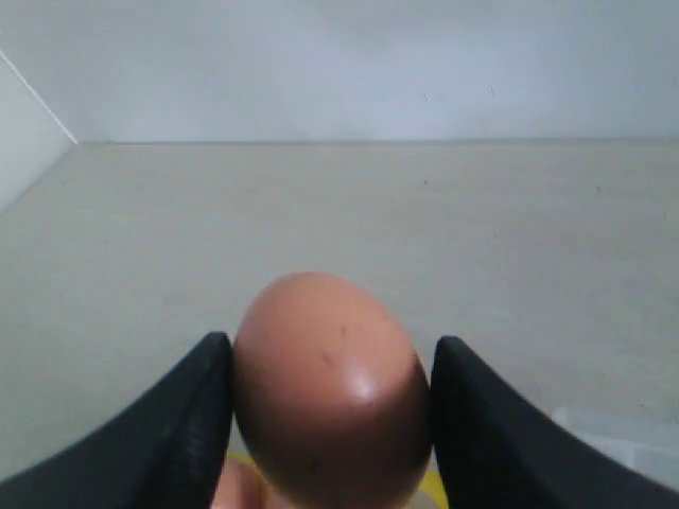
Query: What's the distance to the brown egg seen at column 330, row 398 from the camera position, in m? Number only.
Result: 0.096
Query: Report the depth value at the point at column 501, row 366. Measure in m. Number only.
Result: 0.274
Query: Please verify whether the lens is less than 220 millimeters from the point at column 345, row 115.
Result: no
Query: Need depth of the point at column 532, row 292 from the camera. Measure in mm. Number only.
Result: 300
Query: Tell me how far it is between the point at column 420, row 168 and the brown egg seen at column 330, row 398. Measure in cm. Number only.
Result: 34.2
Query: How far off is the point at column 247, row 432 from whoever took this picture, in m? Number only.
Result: 0.104
